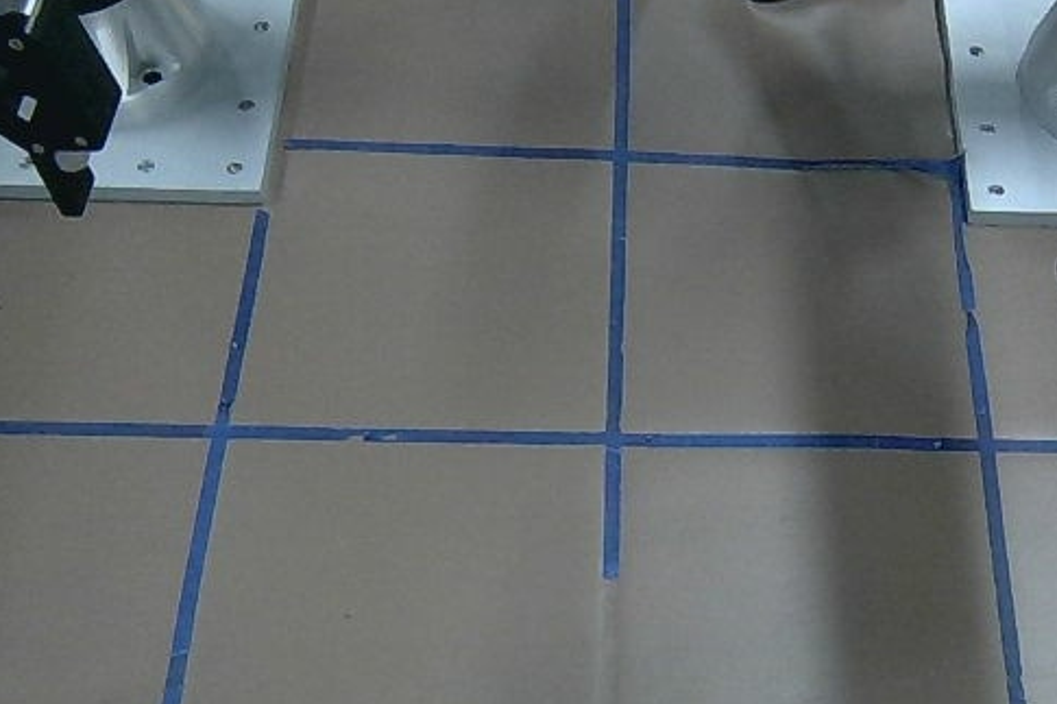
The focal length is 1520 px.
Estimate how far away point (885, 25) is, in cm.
116.7
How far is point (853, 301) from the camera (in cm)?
103.7
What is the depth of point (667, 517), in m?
0.944
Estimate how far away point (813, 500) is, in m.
0.956
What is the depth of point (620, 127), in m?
1.101
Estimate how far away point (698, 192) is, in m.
1.081
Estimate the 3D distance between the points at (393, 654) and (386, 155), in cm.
40.0
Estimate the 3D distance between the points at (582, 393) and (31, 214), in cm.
40.6
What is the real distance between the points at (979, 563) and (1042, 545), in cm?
4.2
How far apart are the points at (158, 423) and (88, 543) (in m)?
0.092
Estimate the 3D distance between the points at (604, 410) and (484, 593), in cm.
15.3
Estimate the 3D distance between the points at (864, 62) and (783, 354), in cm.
28.5
